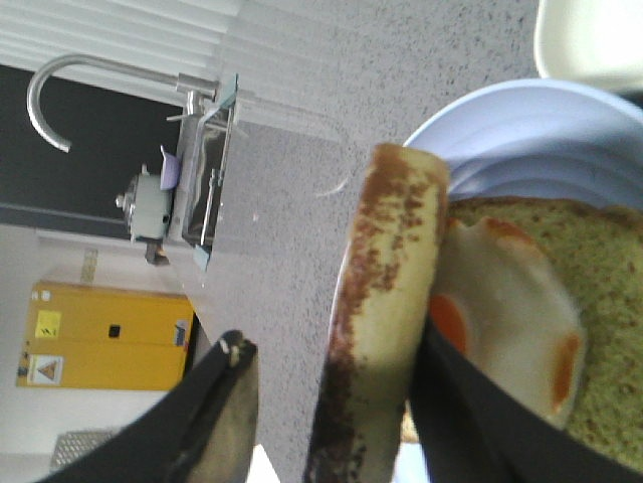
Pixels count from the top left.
Q1. does the bread near <387, 301> sit further than 7 centimetres away from the lens
(1) No
(2) Yes
A1. 2

Q2. Kindly provide the distance between the bread near <387, 301> and the fried egg near <502, 312>.
(1) 17 centimetres
(2) 4 centimetres
(3) 8 centimetres
A2. 3

Q3. Between the spot at <101, 116> and the fried egg near <502, 312>, which is further from where the shot was taken?
(1) the spot at <101, 116>
(2) the fried egg near <502, 312>
A3. 1

Q4. Given the spot at <79, 169> and the spot at <347, 414>, return the one closer to the camera.
(1) the spot at <79, 169>
(2) the spot at <347, 414>
A4. 2

Q5. in the picture how much farther away the spot at <162, 81> is than the spot at <528, 268>
(1) 196 centimetres
(2) 94 centimetres
A5. 2

Q6. Find the depth of the spot at <288, 378>.
(1) 41 centimetres
(2) 111 centimetres
(3) 25 centimetres
(4) 68 centimetres
A6. 1

Q7. What's the range from the camera to the spot at <249, 452>?
(1) 17 centimetres
(2) 26 centimetres
(3) 11 centimetres
(4) 7 centimetres
A7. 3

Q8. Give the 3D distance separating the spot at <347, 414> and the spot at <79, 169>.
(1) 91 centimetres
(2) 197 centimetres
(3) 428 centimetres
(4) 932 centimetres
A8. 2

